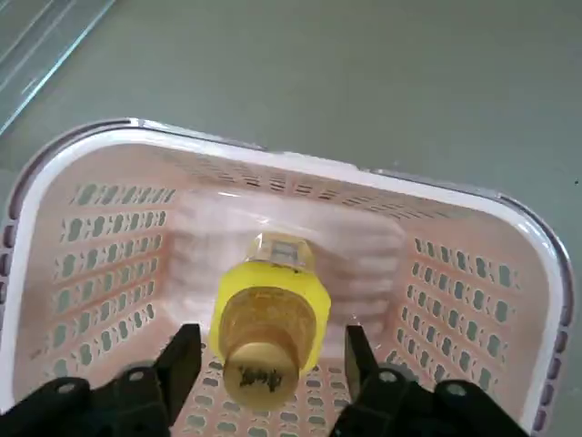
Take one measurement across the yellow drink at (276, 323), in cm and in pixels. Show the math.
Physical span ≈ 5.8 cm
Endpoints: (214, 309), (324, 334)
Span in the image = √((324 - 214)² + (334 - 309)²) = 113 px
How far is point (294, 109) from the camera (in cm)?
34.3
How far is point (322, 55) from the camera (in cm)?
33.9
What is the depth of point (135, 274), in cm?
29.6
